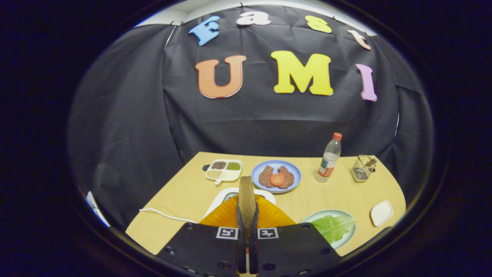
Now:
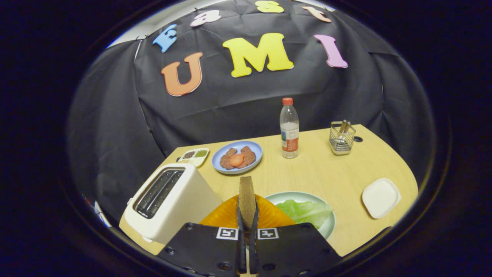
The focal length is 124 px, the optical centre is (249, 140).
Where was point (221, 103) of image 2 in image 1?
[258, 116]
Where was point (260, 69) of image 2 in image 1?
[302, 90]
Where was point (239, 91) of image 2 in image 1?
[279, 108]
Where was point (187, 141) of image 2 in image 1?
[210, 147]
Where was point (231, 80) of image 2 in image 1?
[272, 94]
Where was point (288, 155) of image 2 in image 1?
[320, 179]
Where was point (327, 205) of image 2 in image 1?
[352, 218]
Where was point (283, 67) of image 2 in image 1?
[323, 93]
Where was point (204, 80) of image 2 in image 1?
[243, 87]
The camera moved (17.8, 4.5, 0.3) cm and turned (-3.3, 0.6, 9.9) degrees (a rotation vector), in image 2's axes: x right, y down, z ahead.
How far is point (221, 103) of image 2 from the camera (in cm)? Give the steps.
Match in image 1: (258, 116)
Lens distortion: too large to triangulate
Depth by eye ≈ 69.8 cm
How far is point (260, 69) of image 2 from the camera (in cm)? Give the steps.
Match in image 1: (302, 90)
Lens distortion: too large to triangulate
Depth by eye ≈ 59.3 cm
